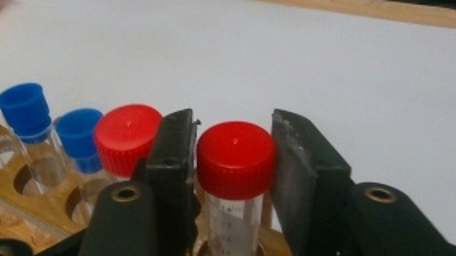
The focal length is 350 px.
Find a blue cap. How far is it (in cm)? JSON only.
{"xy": [20, 101], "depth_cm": 13.0}
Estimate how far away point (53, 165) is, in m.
0.14
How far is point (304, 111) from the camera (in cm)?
29.3
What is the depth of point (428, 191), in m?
0.23
